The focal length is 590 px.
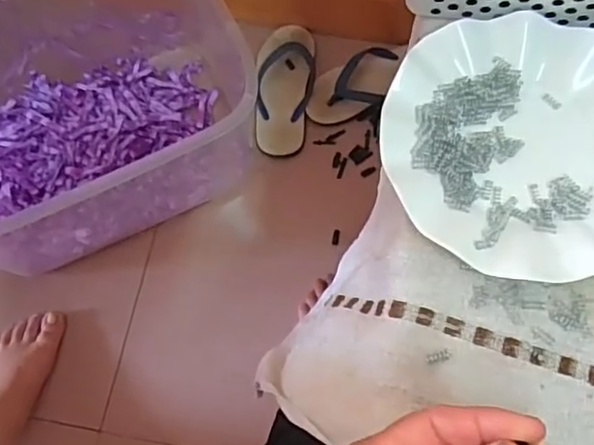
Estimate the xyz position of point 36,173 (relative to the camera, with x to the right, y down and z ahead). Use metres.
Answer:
(-0.377, -0.071, 0.863)

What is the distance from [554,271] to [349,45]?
29.65 inches

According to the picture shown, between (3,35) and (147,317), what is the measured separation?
0.543 m

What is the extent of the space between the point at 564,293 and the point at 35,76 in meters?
0.833

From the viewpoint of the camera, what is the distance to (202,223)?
0.904 m

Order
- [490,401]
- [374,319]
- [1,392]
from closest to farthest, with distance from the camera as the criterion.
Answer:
[490,401] < [374,319] < [1,392]

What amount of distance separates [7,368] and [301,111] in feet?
1.835

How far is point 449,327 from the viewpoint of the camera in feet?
1.178

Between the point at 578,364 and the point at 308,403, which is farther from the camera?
the point at 308,403

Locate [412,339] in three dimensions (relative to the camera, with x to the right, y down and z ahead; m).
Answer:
(0.070, 0.071, 0.354)

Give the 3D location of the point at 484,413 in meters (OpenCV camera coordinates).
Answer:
(0.082, 0.084, 0.257)

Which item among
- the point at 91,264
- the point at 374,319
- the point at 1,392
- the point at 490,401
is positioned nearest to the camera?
the point at 490,401

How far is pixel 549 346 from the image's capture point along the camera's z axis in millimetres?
351

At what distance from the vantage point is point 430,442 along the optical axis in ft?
0.875

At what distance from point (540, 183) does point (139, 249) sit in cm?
64.5

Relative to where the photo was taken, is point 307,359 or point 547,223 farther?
point 307,359

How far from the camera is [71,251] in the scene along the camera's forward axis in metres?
0.863

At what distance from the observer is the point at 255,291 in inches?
35.95

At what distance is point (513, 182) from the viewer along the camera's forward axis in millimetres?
380

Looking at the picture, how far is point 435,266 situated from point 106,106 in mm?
687

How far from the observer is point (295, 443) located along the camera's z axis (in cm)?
39.7

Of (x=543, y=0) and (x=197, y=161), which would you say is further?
(x=197, y=161)

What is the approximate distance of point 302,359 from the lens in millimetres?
415
